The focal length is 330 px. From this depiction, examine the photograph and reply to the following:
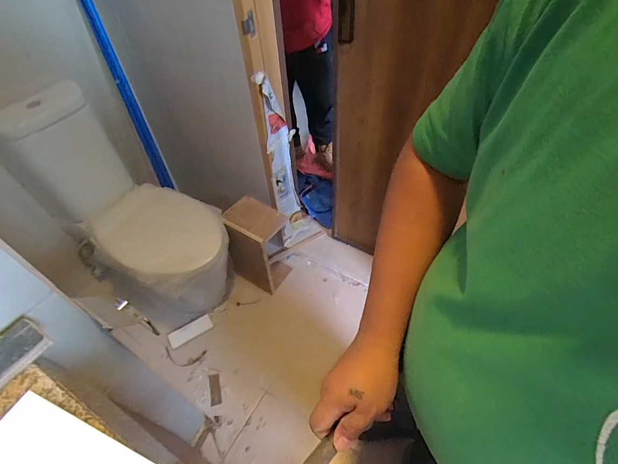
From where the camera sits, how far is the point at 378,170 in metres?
1.328

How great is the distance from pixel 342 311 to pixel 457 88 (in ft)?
4.280

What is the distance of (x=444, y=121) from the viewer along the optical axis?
12.58 inches

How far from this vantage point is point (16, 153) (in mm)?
1167

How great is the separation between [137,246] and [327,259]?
85.2 cm

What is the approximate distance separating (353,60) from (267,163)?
0.524m

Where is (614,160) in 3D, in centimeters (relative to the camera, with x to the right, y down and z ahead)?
(13.8, -3.2, 14.9)

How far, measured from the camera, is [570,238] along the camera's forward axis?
16.8 cm

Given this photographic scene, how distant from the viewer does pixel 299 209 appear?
62.85 inches

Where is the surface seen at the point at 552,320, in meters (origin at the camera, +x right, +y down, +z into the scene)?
(0.135, 0.049, 0.182)

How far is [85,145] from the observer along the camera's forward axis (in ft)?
4.278

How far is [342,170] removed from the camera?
4.212 ft

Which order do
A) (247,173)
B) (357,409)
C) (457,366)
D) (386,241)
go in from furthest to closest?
(247,173) > (386,241) > (357,409) > (457,366)

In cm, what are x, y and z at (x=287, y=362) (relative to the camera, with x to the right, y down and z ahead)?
(-9.0, 54.3, 137.1)

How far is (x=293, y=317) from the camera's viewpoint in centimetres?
151.0

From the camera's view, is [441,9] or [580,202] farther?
[441,9]

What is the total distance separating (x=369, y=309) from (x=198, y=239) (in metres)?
0.959

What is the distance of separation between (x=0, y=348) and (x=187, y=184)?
1.321m

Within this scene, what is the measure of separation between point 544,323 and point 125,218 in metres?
1.344

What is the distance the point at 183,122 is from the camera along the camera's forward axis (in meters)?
1.423

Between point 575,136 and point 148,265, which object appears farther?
point 148,265

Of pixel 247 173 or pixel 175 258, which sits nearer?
pixel 175 258

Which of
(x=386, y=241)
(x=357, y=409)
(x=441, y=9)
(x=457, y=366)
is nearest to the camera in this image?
(x=457, y=366)
